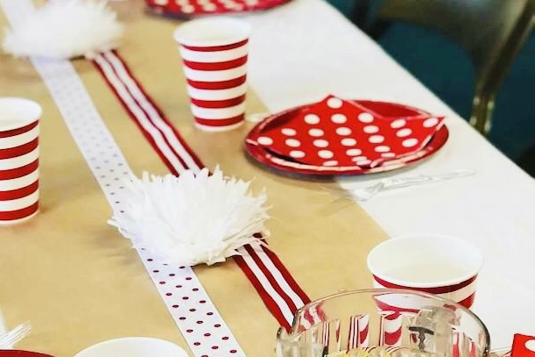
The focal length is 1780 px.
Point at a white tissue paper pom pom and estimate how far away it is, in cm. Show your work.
Location: (191, 216)
Edge pixels: (116, 214), (266, 217)
Size in pixels = sqrt((266 - 116)^2 + (217 - 214)^2) = 150 px
Real size ≈ 13.2 cm
Distance = focal length * real size / size in pixels = 1780 * 13.2 / 150 = 156.6 cm
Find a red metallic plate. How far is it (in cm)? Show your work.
Location: (330, 173)
Edge pixels: (246, 153), (449, 134)
Size in pixels = sqrt((449 - 246)^2 + (153 - 134)^2) = 204 px
Real size ≈ 19.6 cm
Distance = focal length * real size / size in pixels = 1780 * 19.6 / 204 = 171.0 cm
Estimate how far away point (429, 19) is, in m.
2.23
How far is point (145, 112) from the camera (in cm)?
186.6
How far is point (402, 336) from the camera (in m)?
1.22
